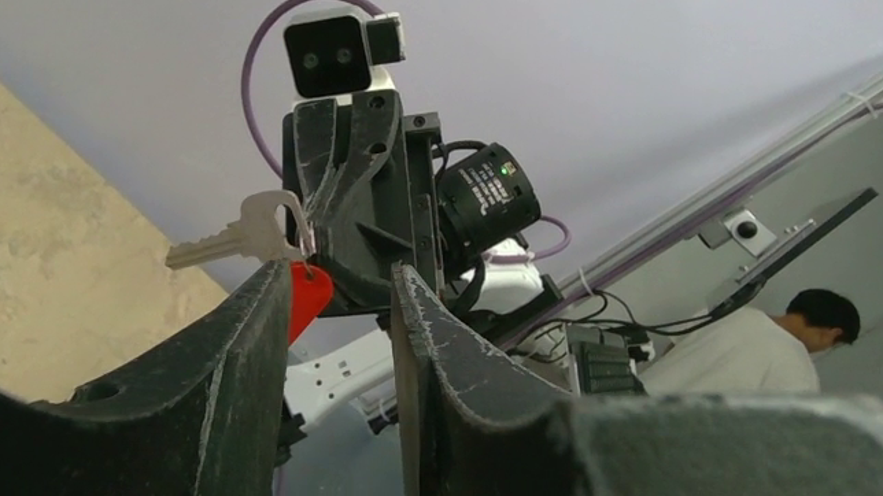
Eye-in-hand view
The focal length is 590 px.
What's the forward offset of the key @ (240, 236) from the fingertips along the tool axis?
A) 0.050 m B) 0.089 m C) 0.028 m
C
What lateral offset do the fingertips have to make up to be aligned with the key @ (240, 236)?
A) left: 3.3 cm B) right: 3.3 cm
A
